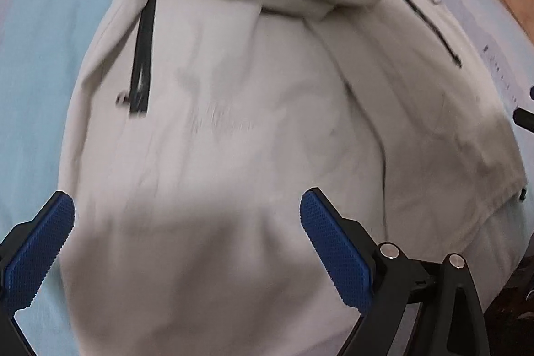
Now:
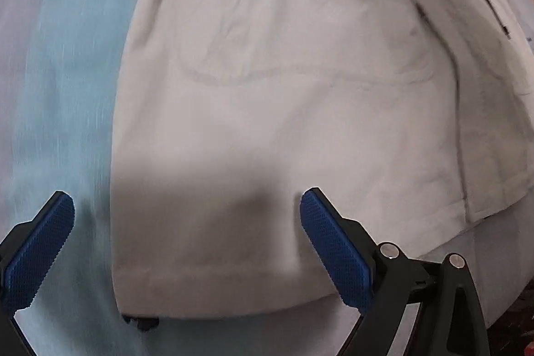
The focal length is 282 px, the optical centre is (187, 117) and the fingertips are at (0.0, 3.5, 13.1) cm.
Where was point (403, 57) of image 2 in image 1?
[321, 164]
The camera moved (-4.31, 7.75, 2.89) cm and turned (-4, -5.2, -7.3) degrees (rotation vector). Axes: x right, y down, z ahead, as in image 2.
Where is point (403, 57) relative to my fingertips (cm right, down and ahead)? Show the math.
Same point in image 1: (321, 164)
Lens distortion: too large to triangulate
Depth ≈ 15.8 cm
Right of the camera ≈ 15.9 cm
Down from the camera ≈ -4.4 cm
From the fingertips = (right, down, depth) - fingertips = (15.9, -4.4, 15.8) - (0.0, 3.5, 13.1) = (15.9, -7.9, 2.7) cm
Would the fingertips close on that exact spot? no
